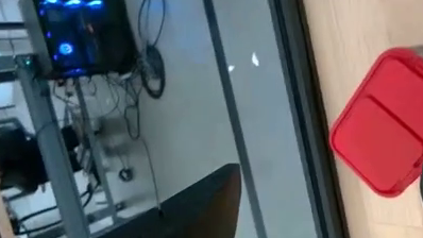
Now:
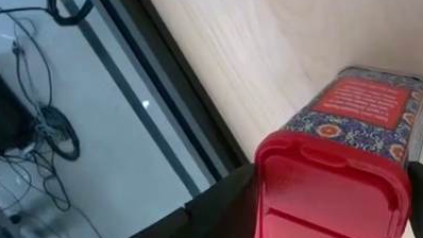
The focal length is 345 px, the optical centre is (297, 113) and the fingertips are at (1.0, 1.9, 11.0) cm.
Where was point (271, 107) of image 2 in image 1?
[354, 56]
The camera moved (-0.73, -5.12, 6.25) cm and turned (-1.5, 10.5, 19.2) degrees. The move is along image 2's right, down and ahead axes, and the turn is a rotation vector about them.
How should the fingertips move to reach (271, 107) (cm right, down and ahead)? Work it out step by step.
In image 1: (354, 56)
Lens distortion: small
Without the rotation = (354, 56) rotated by (1.5, -10.5, -19.2) degrees = (268, 42)
Shift in y = 42 - 107 = -65 px
Pixels from centre = 42 - 113 = -71 px
Depth = (focal length × move down - pixels from centre × move ahead) / shift = (345 × (-5.12) - (-71) × 6.25) / (-65) = (-1766.4 - (-443.75)) / (-65) = -1322.65 / (-65) = 20.3 cm
Right of the camera = (x - centre x) × depth / focal length = (271 - 297) × 20.3 / 345 = -1.5 cm
Down from the camera = (y - centre y) × depth / focal length = (107 - 113) × 20.3 / 345 = -0.4 cm
Offset = (right, down, depth) - fingertips = (-1.5, -0.4, 20.3) - (1.0, 1.9, 11.0) = (-2.5, -2.3, 9.3) cm
Between the fingers? no
